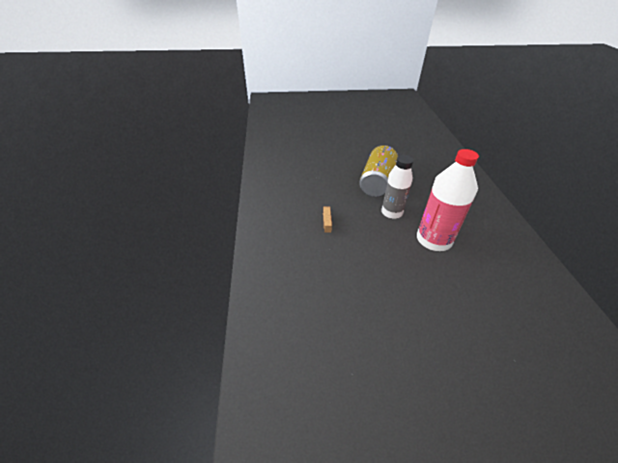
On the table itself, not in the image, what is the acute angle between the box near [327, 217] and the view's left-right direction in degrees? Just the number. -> 89
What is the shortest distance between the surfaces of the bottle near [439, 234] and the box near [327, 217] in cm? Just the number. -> 16.8
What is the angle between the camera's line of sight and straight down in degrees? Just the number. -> 46
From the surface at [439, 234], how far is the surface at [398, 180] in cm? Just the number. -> 12.5
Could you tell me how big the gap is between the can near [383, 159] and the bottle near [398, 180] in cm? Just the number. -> 1.6
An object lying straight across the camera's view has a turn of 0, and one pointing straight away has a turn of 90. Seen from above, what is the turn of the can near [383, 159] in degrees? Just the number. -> 70
